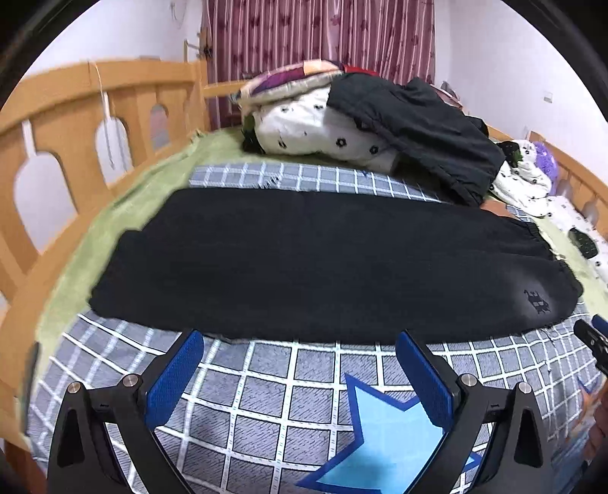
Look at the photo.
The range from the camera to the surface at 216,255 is 11.2 inches.
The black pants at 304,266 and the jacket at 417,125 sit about 18.0 inches from each other.
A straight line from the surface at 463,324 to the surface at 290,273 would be 8.7 inches long.
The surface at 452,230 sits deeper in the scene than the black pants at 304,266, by 3.8 inches.
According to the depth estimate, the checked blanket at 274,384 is 7.4 inches from the camera.
